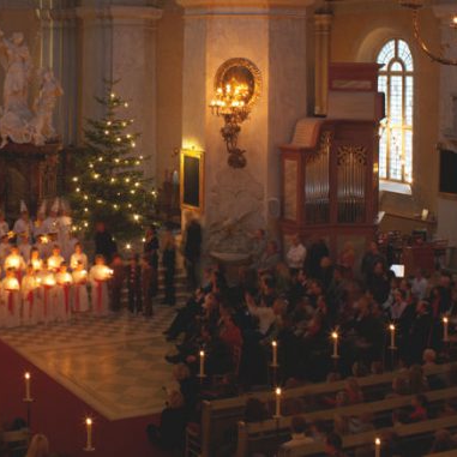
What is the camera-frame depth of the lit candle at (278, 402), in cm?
1235.9
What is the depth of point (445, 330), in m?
16.016
